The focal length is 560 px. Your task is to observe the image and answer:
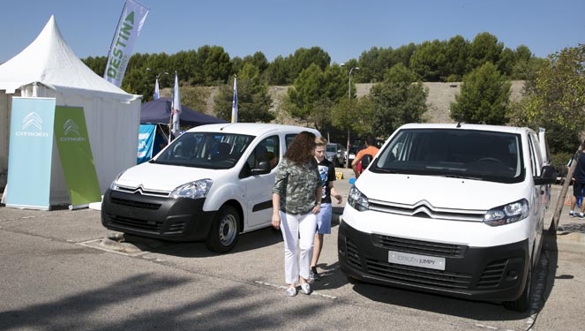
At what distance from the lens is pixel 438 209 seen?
5059 mm

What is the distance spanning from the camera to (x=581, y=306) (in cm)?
582

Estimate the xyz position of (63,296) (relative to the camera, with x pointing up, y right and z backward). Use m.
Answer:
(-1.29, -2.26, -5.58)

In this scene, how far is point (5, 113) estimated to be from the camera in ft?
45.1

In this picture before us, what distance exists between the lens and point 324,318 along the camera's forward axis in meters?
5.21

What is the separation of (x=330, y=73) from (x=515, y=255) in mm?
58843

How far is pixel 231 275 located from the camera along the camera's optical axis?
21.6ft

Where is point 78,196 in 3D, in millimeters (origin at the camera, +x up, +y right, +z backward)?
(-598, -4154, -10938)

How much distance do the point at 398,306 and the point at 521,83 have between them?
205 feet

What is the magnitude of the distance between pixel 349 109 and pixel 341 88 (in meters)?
15.0

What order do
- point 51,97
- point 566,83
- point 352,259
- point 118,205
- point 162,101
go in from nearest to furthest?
point 352,259
point 118,205
point 566,83
point 51,97
point 162,101

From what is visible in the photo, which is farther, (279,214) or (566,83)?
(566,83)

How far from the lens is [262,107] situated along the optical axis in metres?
57.3

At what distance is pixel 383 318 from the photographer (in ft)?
17.3

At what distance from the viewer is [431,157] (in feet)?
20.5

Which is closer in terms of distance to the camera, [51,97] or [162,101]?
[51,97]

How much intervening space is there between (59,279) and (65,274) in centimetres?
20

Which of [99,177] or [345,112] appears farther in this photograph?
[345,112]

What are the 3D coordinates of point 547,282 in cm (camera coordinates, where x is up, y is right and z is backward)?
(-140, 307, -681)

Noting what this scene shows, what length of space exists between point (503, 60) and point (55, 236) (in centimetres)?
7998

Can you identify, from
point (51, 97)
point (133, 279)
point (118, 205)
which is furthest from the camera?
point (51, 97)

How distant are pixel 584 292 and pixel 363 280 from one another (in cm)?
284

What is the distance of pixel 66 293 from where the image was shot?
567 centimetres
